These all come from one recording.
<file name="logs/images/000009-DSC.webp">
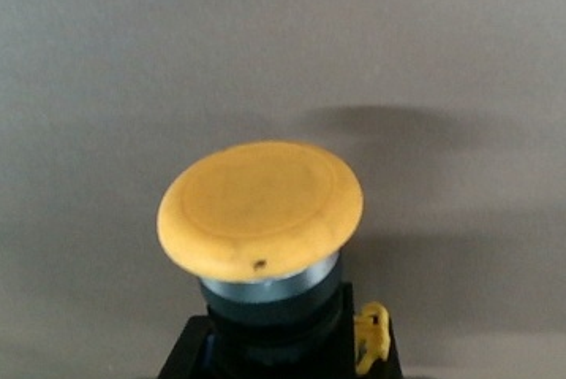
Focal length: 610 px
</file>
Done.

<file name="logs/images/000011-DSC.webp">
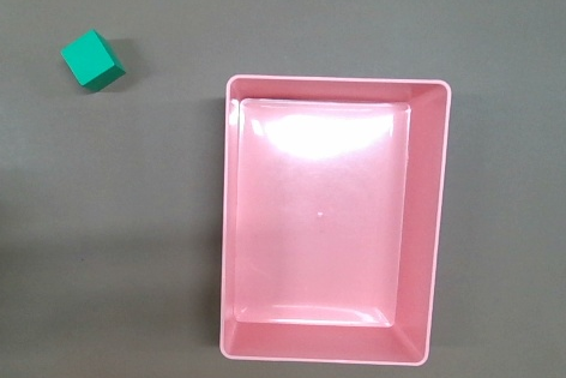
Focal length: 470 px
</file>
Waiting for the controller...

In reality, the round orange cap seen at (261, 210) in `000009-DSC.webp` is 4 cm wide.
